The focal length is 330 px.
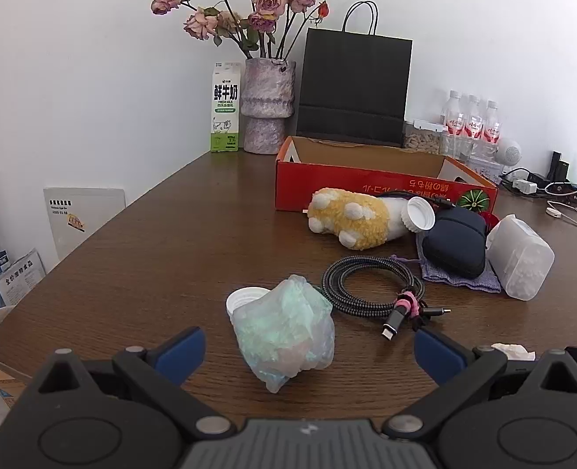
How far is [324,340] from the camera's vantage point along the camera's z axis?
18.1cm

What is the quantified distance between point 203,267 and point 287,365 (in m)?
0.177

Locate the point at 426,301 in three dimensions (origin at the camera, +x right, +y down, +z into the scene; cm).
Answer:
(12.8, 6.2, 28.2)

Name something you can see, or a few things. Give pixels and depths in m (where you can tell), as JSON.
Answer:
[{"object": "red cardboard box", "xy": [357, 184]}, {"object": "clear jar", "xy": [519, 257]}, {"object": "plush paw", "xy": [354, 210], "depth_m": 0.339}, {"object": "white lid", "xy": [420, 213], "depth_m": 0.360}, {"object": "milk carton", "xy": [225, 107], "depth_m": 0.782}, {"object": "dark pouch", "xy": [458, 239], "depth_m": 0.320}]

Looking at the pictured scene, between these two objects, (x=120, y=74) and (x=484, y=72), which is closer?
(x=484, y=72)

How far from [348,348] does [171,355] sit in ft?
0.519

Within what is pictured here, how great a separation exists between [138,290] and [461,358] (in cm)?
27.3

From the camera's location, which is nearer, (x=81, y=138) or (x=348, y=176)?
(x=348, y=176)

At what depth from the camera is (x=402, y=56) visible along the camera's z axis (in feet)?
2.174

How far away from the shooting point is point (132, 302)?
26.4 cm

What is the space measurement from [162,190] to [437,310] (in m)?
0.467

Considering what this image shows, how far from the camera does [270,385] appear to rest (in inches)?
7.10

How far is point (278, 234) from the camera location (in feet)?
1.297

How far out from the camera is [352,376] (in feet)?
0.676

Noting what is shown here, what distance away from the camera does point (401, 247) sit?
1.238 feet

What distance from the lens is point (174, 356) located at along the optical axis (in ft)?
0.346

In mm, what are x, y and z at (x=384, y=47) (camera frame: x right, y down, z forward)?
(219, -447, 666)

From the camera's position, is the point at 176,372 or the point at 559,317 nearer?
the point at 176,372
